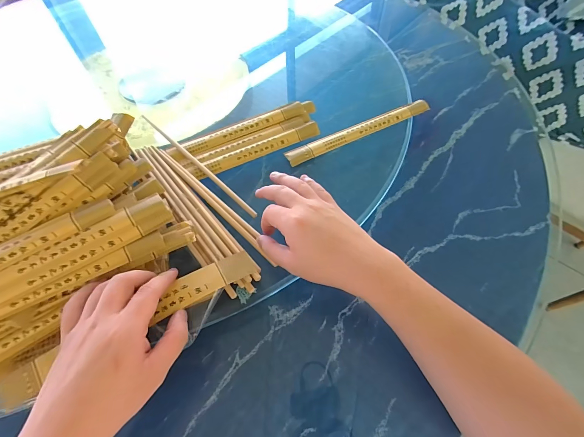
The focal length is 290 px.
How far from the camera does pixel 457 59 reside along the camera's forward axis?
0.635 metres

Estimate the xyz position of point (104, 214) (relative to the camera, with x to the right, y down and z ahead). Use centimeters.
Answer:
(-19.5, -0.4, 30.1)

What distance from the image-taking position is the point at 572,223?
2.670 ft

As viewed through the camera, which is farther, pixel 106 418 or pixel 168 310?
pixel 168 310

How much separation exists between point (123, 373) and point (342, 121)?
445 mm

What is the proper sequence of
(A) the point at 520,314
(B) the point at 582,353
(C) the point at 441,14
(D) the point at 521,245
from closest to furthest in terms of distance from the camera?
1. (A) the point at 520,314
2. (D) the point at 521,245
3. (C) the point at 441,14
4. (B) the point at 582,353

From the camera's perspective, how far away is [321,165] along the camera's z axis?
1.533ft

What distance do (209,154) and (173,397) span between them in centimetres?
31.2

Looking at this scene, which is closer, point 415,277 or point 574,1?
point 415,277

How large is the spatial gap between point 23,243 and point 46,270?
0.034 m

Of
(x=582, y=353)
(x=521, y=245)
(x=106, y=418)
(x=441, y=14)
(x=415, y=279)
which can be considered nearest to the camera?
(x=106, y=418)

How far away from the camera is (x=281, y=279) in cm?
34.0

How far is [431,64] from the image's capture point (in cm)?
62.9

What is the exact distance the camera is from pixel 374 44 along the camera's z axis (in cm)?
62.5

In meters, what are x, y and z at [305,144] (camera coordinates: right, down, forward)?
(0.021, -0.115, 0.449)

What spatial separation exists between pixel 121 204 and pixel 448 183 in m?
0.454

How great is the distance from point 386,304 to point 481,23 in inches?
41.92

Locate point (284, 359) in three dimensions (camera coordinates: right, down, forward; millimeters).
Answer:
(-8, 158, 322)

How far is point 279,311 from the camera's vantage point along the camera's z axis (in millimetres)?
353

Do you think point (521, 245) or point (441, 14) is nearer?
point (521, 245)

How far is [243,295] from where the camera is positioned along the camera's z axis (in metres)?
0.330

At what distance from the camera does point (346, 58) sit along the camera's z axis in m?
0.601

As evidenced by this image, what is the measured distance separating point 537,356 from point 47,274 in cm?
135.0
